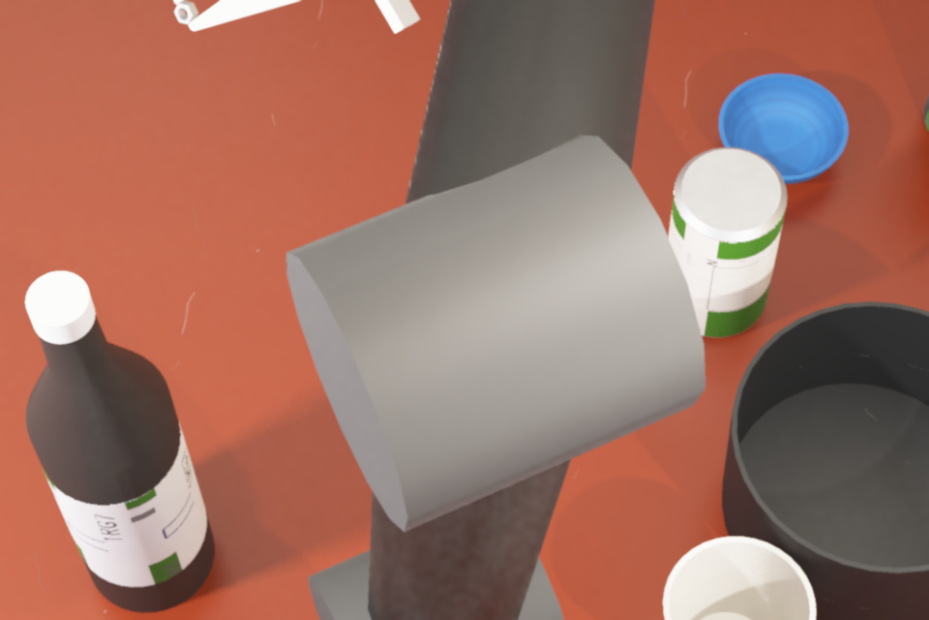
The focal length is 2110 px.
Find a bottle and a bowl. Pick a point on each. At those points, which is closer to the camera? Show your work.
Bottle: pixel (115, 456), depth ~ 107.7 cm
Bowl: pixel (786, 124), depth ~ 140.3 cm
Depths: 107.7 < 140.3
Answer: bottle
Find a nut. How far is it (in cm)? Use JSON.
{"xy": [191, 12], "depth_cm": 102.2}
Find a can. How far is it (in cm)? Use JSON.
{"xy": [728, 235], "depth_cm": 122.4}
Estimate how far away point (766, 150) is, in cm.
139.3
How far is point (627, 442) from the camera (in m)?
1.292
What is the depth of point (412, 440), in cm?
60.5
